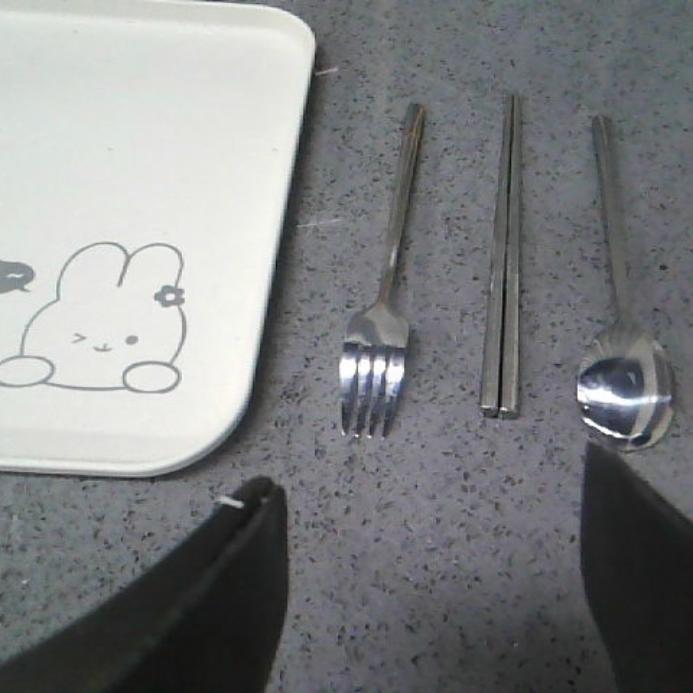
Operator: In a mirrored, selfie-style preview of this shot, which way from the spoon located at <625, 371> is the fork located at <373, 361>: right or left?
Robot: Right
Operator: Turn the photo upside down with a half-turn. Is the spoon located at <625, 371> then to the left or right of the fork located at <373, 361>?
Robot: Left
